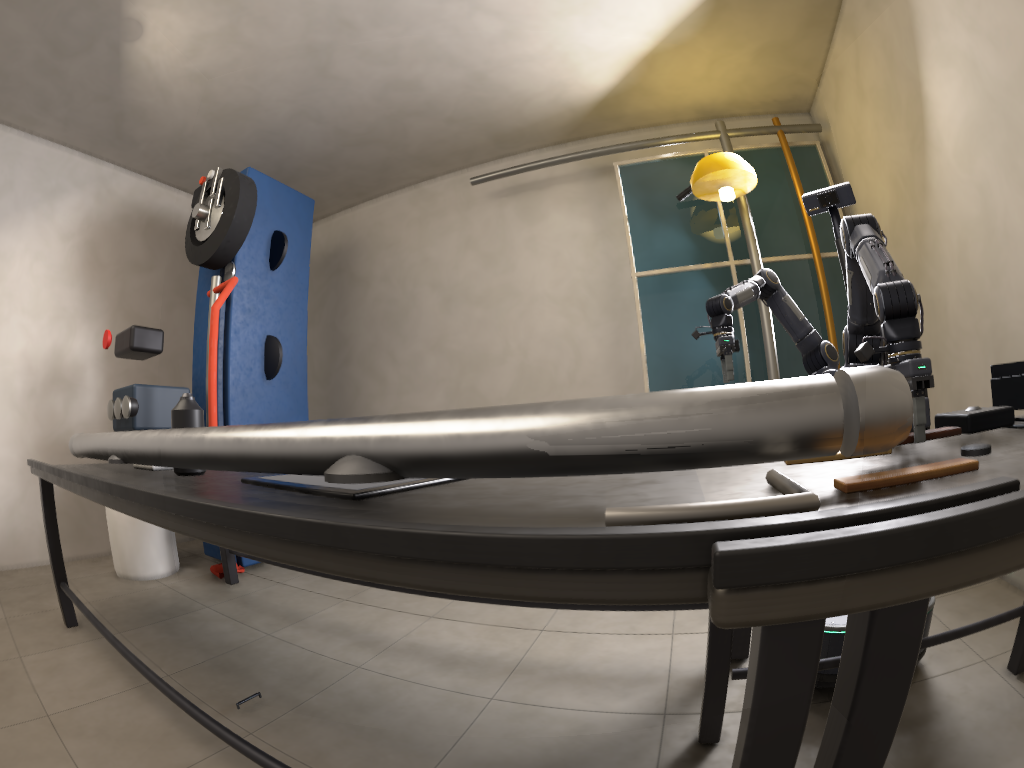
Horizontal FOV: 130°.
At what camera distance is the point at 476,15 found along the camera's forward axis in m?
1.980

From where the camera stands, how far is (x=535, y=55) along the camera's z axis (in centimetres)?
235.8

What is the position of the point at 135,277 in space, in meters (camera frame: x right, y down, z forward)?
(-3.159, -0.893, 2.775)

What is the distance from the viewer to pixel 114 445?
108.2 centimetres

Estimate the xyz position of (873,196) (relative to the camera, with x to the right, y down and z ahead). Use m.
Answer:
(2.336, -1.212, 2.070)

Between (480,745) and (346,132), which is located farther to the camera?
(346,132)

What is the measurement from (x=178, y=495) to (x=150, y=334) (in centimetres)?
229.6

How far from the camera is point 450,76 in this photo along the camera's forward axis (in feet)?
8.238

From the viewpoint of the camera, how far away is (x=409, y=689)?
126.7cm

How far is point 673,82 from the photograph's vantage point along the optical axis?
2578mm

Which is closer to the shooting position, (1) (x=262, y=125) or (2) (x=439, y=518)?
(2) (x=439, y=518)

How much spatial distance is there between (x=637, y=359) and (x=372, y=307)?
2409 millimetres

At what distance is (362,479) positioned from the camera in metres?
0.672

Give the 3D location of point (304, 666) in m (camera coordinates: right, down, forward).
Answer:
(-0.795, 1.083, 1.362)

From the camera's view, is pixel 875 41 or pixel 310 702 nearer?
pixel 310 702

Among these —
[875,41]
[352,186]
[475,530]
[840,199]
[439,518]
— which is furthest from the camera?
[352,186]

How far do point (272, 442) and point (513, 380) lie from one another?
2697 mm

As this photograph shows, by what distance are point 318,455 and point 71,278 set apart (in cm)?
347.8

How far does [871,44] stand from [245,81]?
151.79 inches

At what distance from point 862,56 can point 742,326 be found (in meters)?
1.988

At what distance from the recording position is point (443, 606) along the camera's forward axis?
2052mm

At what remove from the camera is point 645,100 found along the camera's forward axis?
2.814m

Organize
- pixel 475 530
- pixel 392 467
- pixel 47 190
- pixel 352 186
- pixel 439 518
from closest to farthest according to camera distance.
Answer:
1. pixel 475 530
2. pixel 439 518
3. pixel 392 467
4. pixel 47 190
5. pixel 352 186
